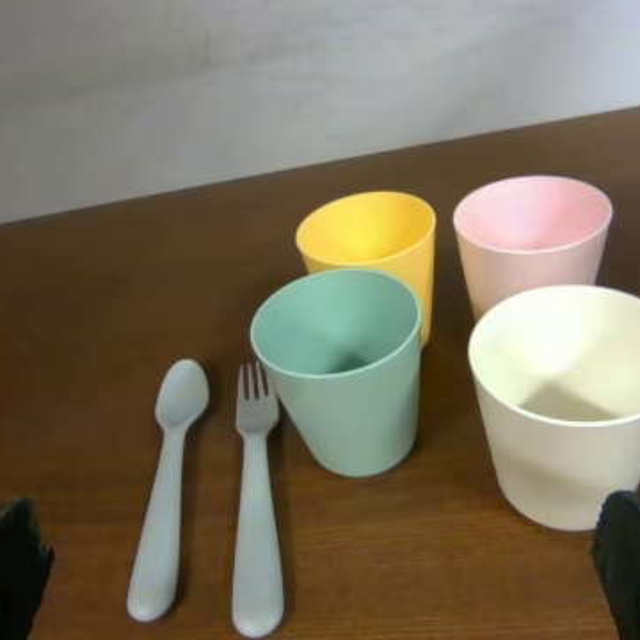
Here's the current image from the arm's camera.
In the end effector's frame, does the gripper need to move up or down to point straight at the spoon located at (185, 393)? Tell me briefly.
Move the gripper down.
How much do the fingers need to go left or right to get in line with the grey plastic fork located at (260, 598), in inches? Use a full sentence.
Lining my fingers up with the grey plastic fork located at (260, 598) takes a sideways move of 1.1 in left.
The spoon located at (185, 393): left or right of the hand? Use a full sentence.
With the gripper as reference, the spoon located at (185, 393) sits to the left.
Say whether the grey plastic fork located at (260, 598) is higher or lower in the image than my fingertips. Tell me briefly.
The grey plastic fork located at (260, 598) is lower in the image.
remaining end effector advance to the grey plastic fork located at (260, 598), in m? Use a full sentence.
The gripper's remaining advance to be level with the grey plastic fork located at (260, 598) is 0.098 m.
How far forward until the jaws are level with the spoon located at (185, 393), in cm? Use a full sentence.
The spoon located at (185, 393) lies ahead of the gripper tips, along the gripper axis, by 23.0 cm.
